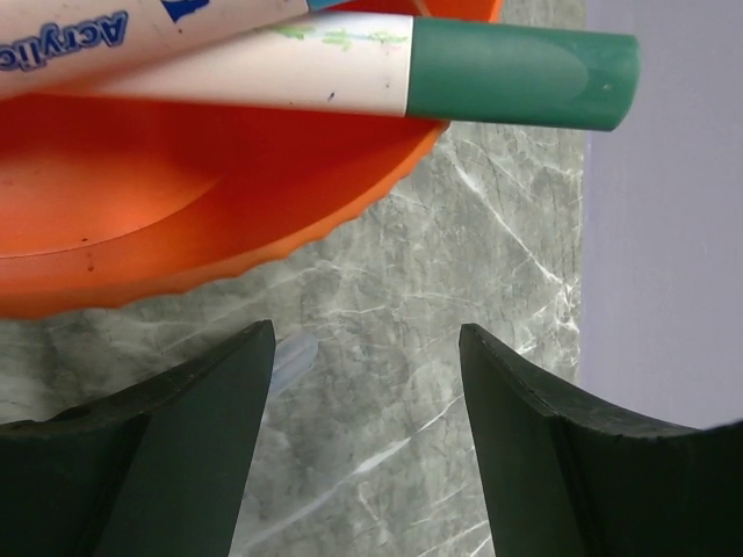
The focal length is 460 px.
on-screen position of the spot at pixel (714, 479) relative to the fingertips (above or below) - Below.
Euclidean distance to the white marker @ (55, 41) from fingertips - 4 in.
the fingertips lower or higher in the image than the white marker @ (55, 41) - Lower.
